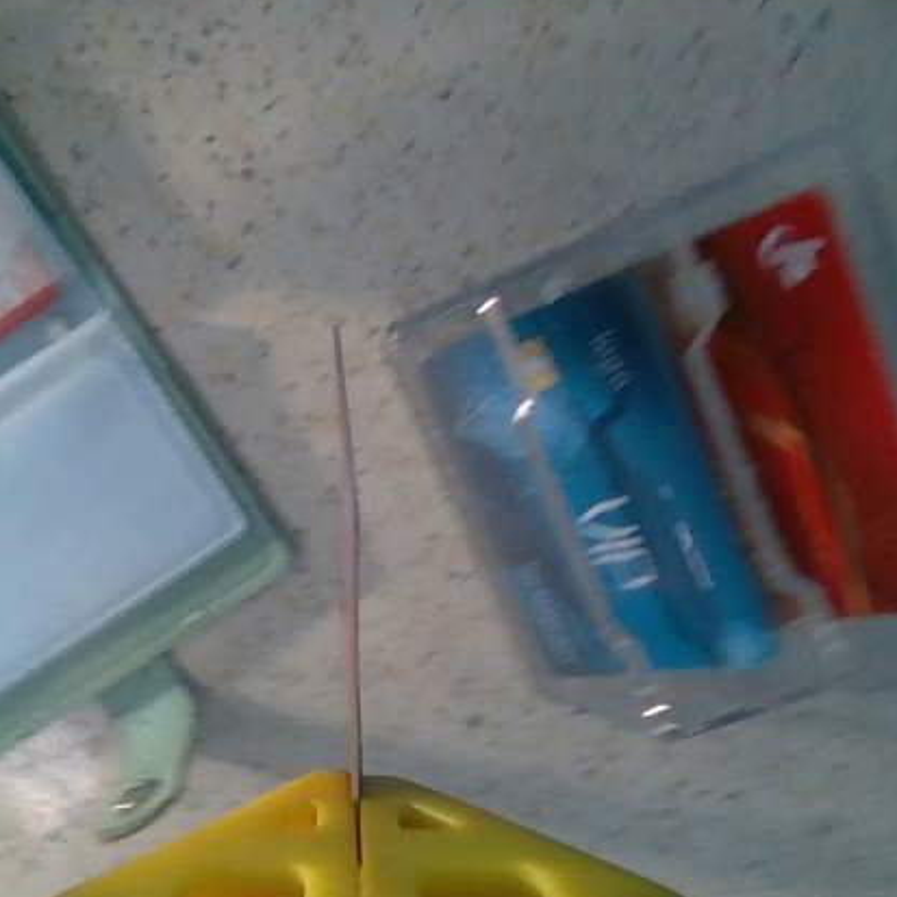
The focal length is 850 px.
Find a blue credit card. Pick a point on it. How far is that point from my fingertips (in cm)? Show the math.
Where the fingertips would meet: pixel (361, 819), depth ≈ 9.3 cm
Blue credit card: pixel (613, 409), depth ≈ 17.6 cm
Ahead = object depth − fingertip depth = 17.6 − 9.3 = 8.3 cm
Right of the fingertips ≈ 5.3 cm
Down from the fingertips ≈ -5.4 cm
Distance = √(ahead² + right² + down²) = √(8.3² + 5.3² + (-5.4)²) = 11.2 cm
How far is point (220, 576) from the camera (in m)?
0.21
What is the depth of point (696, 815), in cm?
23.0
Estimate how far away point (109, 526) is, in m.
0.20
